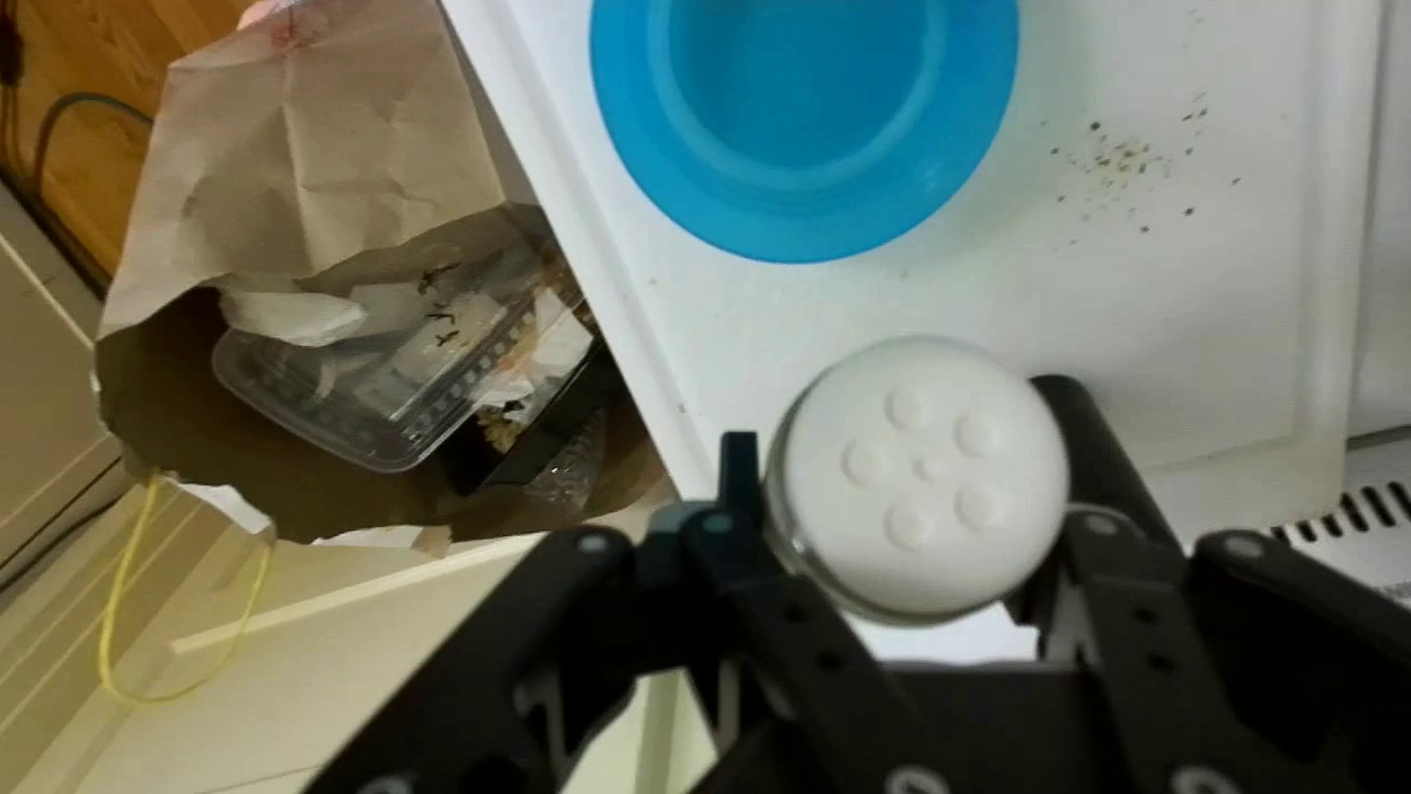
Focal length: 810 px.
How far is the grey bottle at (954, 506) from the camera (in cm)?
11.1
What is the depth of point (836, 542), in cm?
11.0
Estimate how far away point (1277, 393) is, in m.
0.34
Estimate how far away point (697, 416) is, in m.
0.36
